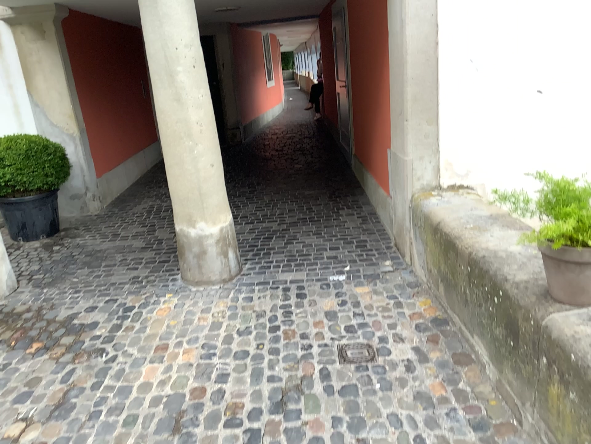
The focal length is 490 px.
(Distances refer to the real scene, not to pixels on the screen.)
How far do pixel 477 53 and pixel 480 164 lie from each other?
70cm

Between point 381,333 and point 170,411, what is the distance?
125cm

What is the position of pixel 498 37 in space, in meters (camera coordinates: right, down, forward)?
(1.28, -1.14, 3.02)

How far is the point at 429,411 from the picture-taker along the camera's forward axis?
7.27ft

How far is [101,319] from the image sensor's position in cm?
330

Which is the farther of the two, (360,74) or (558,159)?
(360,74)

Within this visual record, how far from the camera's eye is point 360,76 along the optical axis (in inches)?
195

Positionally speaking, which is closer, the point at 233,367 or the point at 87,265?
the point at 233,367

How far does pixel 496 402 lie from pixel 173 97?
2.49m

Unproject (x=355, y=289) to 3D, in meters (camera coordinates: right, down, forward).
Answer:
(0.46, 0.47, 3.44)

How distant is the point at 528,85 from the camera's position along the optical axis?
123 inches

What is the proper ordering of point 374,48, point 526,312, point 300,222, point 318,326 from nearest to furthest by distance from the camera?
1. point 526,312
2. point 318,326
3. point 374,48
4. point 300,222

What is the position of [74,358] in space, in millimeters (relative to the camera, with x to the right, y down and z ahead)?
(-1261, 792, 2857)

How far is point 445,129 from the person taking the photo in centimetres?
320

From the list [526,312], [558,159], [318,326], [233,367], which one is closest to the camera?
[526,312]

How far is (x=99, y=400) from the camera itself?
8.10 ft

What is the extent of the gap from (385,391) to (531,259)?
93cm

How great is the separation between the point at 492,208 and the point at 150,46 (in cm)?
237

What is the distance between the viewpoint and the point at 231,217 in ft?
11.7

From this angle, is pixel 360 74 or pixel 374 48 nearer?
pixel 374 48

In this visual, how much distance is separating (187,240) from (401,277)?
1.55 metres

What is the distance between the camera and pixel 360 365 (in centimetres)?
260

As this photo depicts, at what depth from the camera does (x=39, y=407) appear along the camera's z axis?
2.45 metres
